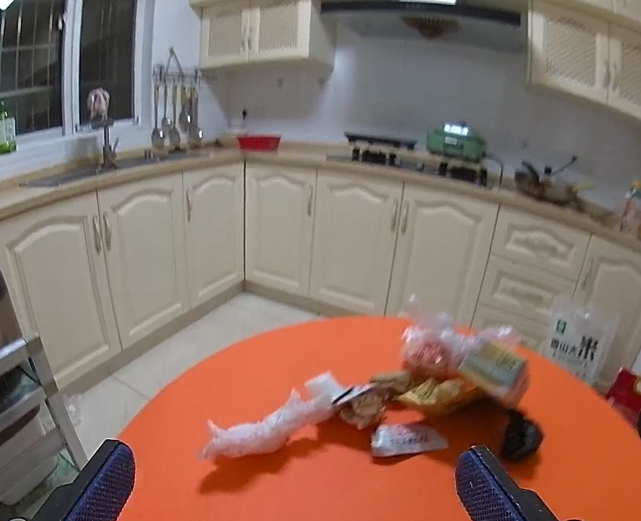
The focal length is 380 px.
[request] How far apart, point to point, are the spot at [466, 420] and the spot at [126, 214]? I need it in m. Number only.
[reply] 1.44
[request] How far apart, point to point, are the spot at [88, 364] and the spot at [113, 334]? I need it in m. Number only.
[reply] 0.17
[request] How far apart, point to point, are the spot at [282, 299] and the spot at [305, 53]? I need it in m. Number only.
[reply] 1.41
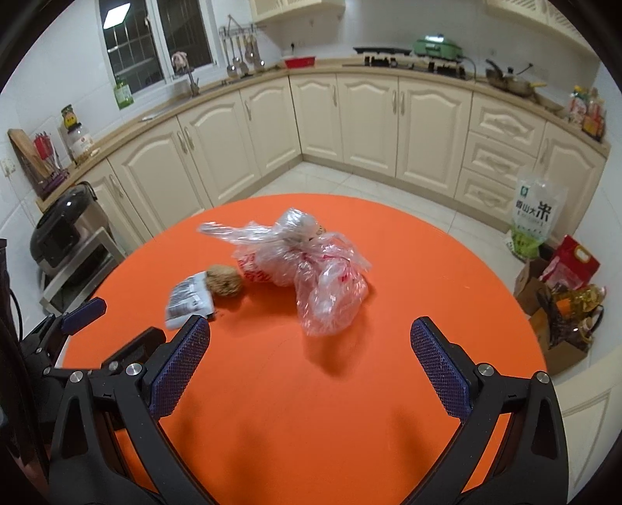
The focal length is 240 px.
[request] How far apart, point to point, are the spot at [267, 165] and the spot at [170, 99]? I need it in m. Number only.
[reply] 0.94
[request] How far apart, point to point, are the spot at [153, 109] and the spot at [454, 355]? I need it in m. Number only.
[reply] 1.92
[request] How far apart, point to point, are the spot at [342, 401] and the spot at [446, 211]? I need it in m. Number only.
[reply] 1.45
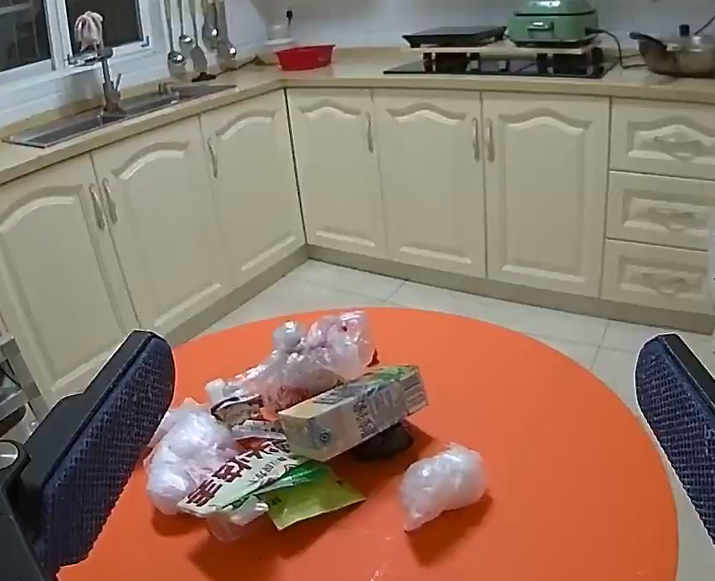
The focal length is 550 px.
[request] How far apart, point to point, are the spot at [369, 340] and the spot at [436, 42]? I need it in m. Number only.
[reply] 1.54
[request] How far apart, point to point, are the spot at [592, 307] and the spot at [483, 394]? I need it in m. Number only.
[reply] 1.38
[request] How far apart, point to point, are the spot at [153, 1] and the spot at [208, 105]? I need it in m. Number only.
[reply] 0.79
